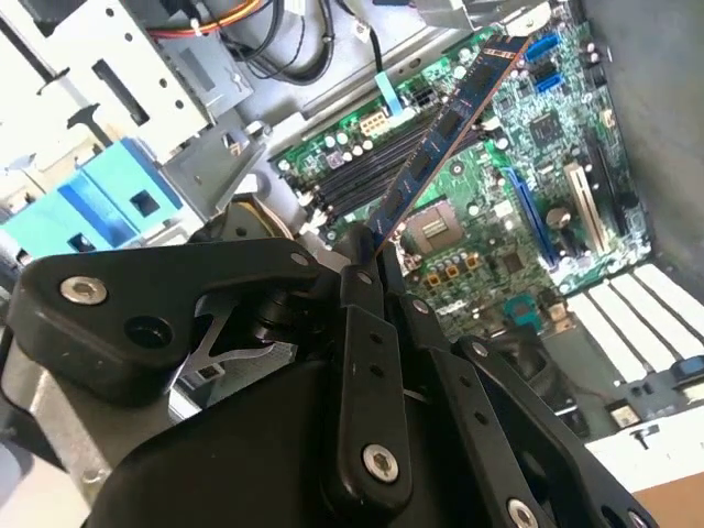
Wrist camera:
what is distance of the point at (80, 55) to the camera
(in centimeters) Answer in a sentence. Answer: From the lens, the point at (80, 55) is about 17.9 cm away.
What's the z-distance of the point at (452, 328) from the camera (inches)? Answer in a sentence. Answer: The point at (452, 328) appears at a camera distance of 16.8 in.
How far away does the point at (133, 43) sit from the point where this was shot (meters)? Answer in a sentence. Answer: The z-distance from the camera to the point at (133, 43) is 0.176 m.
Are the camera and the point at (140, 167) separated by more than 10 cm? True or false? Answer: True.
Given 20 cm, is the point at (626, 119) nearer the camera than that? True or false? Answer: False.
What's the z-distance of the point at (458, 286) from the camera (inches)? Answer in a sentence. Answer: The z-distance from the camera to the point at (458, 286) is 15.9 in.
